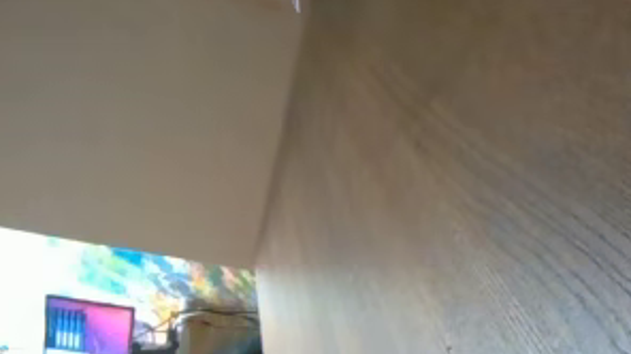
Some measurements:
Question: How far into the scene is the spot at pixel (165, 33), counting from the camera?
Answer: 0.85 meters.

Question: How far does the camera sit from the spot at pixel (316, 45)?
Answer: I'd say 0.78 meters.

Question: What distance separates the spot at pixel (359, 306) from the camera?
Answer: Approximately 0.48 meters.

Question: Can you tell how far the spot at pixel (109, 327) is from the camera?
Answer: Depth: 2.42 meters.

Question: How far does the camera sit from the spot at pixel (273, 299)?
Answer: Maybe 0.80 meters.

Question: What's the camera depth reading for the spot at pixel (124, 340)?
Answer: Looks like 2.43 meters.

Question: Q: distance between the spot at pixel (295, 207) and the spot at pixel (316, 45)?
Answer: About 0.19 meters, straight-line.

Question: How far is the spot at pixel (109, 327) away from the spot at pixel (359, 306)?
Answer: Just about 2.13 meters.

